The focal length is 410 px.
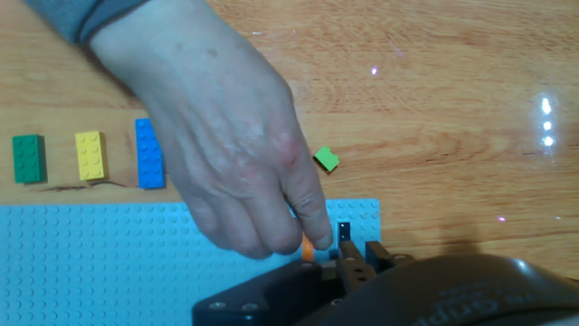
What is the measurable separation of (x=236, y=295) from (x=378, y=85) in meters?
0.225

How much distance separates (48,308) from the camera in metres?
0.279

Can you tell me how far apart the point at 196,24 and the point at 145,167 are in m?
0.120

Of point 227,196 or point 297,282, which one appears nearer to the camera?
point 297,282

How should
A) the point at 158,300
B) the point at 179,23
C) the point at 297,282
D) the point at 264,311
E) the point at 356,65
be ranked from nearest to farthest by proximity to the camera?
the point at 264,311 < the point at 297,282 < the point at 179,23 < the point at 158,300 < the point at 356,65

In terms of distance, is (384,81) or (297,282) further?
(384,81)

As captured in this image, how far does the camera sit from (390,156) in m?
0.302

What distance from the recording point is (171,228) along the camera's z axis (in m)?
0.286

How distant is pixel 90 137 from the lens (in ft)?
0.916

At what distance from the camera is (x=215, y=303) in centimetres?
11.1

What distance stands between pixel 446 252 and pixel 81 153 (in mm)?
266

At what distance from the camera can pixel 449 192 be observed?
0.303m

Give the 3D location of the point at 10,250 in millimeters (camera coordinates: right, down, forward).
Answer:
(-195, 58, 280)

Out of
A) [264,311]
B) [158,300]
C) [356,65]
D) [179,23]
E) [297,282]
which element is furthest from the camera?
[356,65]

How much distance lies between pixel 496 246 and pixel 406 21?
0.180 metres

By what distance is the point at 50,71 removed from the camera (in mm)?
291

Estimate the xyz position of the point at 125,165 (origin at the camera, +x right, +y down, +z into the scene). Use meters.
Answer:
(-0.120, 0.000, 0.291)

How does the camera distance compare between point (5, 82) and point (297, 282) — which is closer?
point (297, 282)

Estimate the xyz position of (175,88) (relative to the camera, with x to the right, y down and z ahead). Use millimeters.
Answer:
(-60, -38, 203)

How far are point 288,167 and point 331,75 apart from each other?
4.60 inches

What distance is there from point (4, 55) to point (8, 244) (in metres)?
0.133

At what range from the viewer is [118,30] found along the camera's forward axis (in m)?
0.202

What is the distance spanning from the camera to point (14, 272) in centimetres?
27.8
